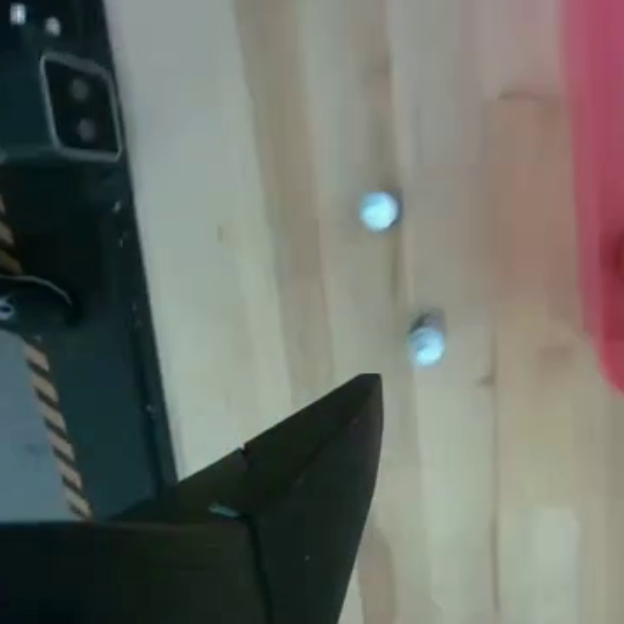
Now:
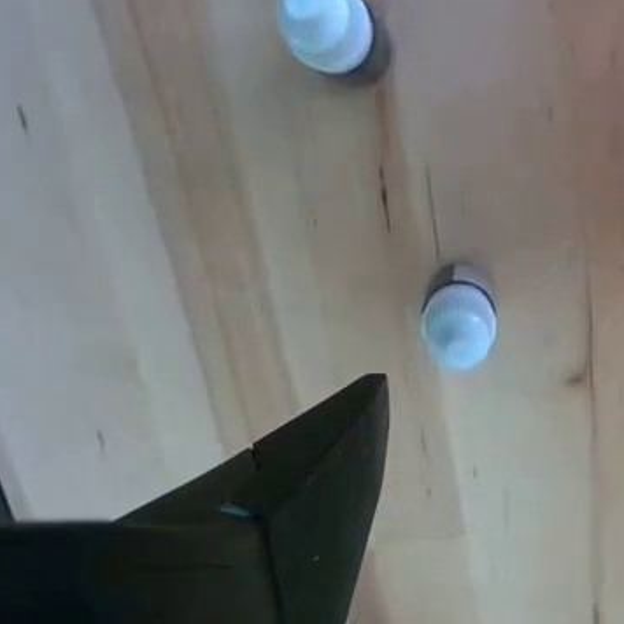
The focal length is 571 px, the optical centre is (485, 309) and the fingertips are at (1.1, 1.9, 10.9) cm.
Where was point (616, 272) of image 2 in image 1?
[508, 326]
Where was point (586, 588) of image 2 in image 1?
[488, 503]
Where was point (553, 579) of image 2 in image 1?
[470, 497]
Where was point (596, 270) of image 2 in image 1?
[498, 324]
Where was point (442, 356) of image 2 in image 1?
[415, 357]
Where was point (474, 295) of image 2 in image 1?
[434, 332]
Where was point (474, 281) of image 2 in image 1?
[435, 325]
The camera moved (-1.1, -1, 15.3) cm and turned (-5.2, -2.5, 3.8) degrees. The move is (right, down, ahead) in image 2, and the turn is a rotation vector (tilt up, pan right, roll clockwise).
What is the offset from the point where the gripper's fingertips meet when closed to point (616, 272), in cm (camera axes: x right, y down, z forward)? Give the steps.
Match in image 1: (508, 326)
Lens distortion: small
With the camera's turn undone = (508, 326) rotated by (5.2, 2.5, -3.8) degrees = (532, 272)
Disparity in x = 532 − 616 = -84 px
Pixels from centre = 532 − 485 = 47 px
Depth = (focal length × move right − pixels from centre × move ahead) / disparity = (571 × (-1.1) − 47 × 15.3) / (-84) = (-628.1 − 719.1) / (-84) = -1347.2 / (-84) = 16.0 cm
Right of the camera = (x − centre x) × depth / focal length = (616 − 485) × 16.0 / 571 = 3.7 cm
Down from the camera = (y − centre y) × depth / focal length = (272 − 309) × 16.0 / 571 = -1.0 cm
From the fingertips = (right, down, depth) − fingertips = (3.7, -1.0, 16.0) − (1.1, 1.9, 10.9) = (2.6, -2.9, 5.1) cm
Would closing now pinch that exact spot? no
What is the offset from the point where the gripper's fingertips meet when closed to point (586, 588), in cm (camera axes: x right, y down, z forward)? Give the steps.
Match in image 1: (488, 503)
Lens distortion: small
With the camera's turn undone = (488, 503) rotated by (5.2, 2.5, -3.8) degrees = (523, 446)
Disparity in y = 446 − 588 = -142 px
Pixels from centre = 446 − 309 = 137 px
Depth = (focal length × move down − pixels from centre × move ahead) / disparity = (571 × (-1) − 137 × 15.3) / (-142) = (-571 − 2096.1) / (-142) = -2667.1 / (-142) = 18.8 cm
Right of the camera = (x − centre x) × depth / focal length = (586 − 485) × 18.8 / 571 = 3.3 cm
Down from the camera = (y − centre y) × depth / focal length = (588 − 309) × 18.8 / 571 = 9.2 cm
From the fingertips = (right, down, depth) − fingertips = (3.3, 9.2, 18.8) − (1.1, 1.9, 10.9) = (2.2, 7.3, 7.9) cm
Would closing now pinch that exact spot? no
